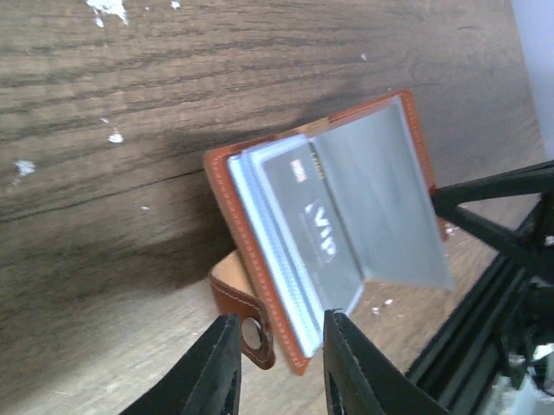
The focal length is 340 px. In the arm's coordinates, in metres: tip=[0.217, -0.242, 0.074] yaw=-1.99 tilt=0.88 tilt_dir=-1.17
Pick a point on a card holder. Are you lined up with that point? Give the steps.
Card holder: at (231, 280)
Going straight down, the gripper lands at: (185, 311)
Error right in the image: about 0.004 m
Error up in the image: about 0.014 m
Image right, in the arm's axes = (cos(yaw), sin(yaw)) = (cos(-1.99), sin(-1.99)) = (-0.407, -0.913)
Image up, in the arm's axes = (-sin(yaw), cos(yaw)) = (0.913, -0.407)
Move = error right * image right + error up * image up = 0.004 * (-0.407, -0.913) + 0.014 * (0.913, -0.407) = (0.011, -0.009) m
Goal = tip + move = (0.217, -0.242) + (0.011, -0.009) = (0.228, -0.251) m
Distance to move = sqrt(0.011^2 + (-0.009)^2) = 0.014 m
Lined up (within 0.02 m)? 0.014 < 0.02, so yes
